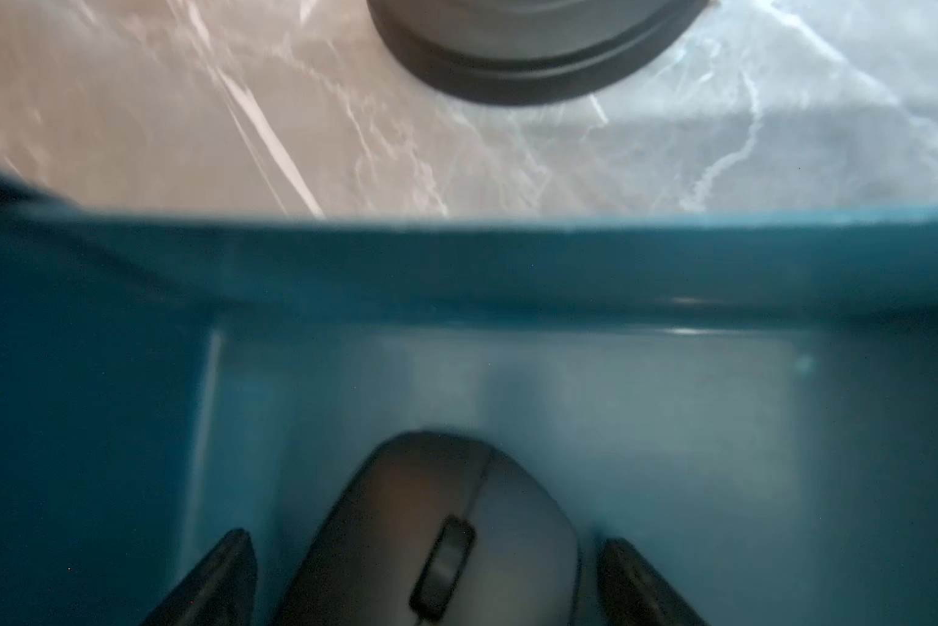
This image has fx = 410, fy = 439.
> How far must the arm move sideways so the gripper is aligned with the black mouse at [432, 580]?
left by 0.003 m
